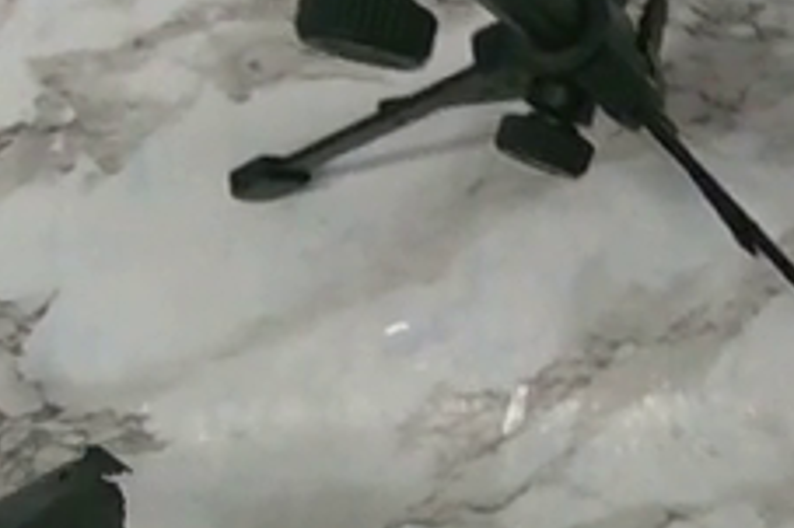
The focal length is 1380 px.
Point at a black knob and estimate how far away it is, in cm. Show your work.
Position in the image: (372, 22)
Edge pixels: (298, 8), (432, 35)
Span in the image = √((432 - 298)² + (35 - 8)²) = 137 px
True span ≈ 2.0 cm
Depth = focal length · true span / span in the image = 1380 · 2.0 / 137 = 20.1 cm
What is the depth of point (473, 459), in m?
0.361
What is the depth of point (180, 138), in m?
0.394
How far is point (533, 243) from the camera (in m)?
0.361
